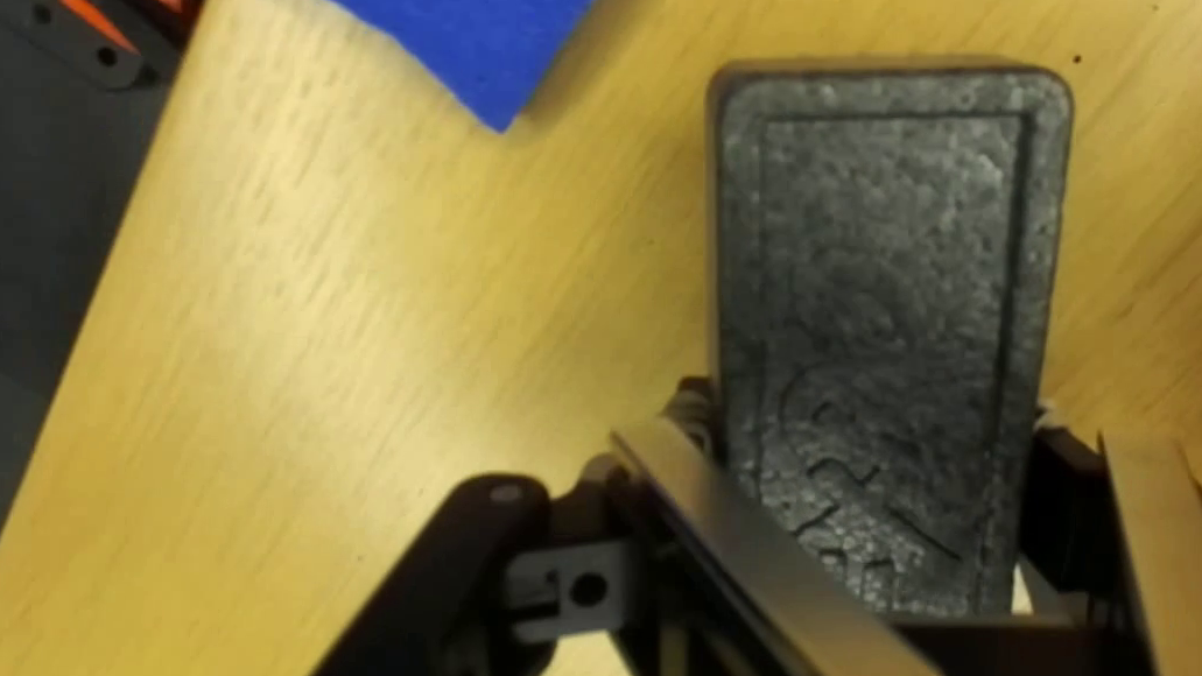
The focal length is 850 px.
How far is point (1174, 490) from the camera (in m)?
0.117
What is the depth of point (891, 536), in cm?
14.0
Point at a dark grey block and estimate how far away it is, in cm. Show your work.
Location: (888, 169)
Endpoints: (717, 339), (1043, 341)
Span in the image = √((1043 - 717)² + (341 - 339)²) = 326 px
Physical span ≈ 5.0 cm
Distance = focal length · physical span / span in the image = 850 · 5.0 / 326 = 13.0 cm
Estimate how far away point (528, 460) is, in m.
0.215
